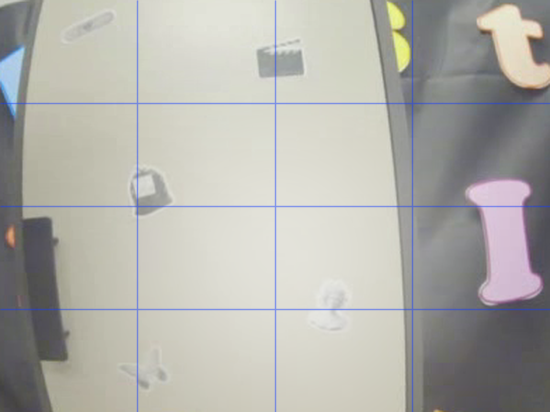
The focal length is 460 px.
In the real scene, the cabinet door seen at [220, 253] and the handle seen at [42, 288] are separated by 17.7 centimeters, point to point.
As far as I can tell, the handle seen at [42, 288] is 37.8 centimeters from the camera.
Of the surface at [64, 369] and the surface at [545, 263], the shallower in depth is the surface at [64, 369].
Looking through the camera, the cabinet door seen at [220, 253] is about 38.1 centimeters away.
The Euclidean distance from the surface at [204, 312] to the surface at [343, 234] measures 14.3 centimeters.
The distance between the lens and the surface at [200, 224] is 38.3 centimeters.
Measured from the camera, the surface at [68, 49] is 39.9 centimeters away.
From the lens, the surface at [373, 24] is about 39.8 centimeters away.
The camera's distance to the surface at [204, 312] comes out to 37.6 centimeters.
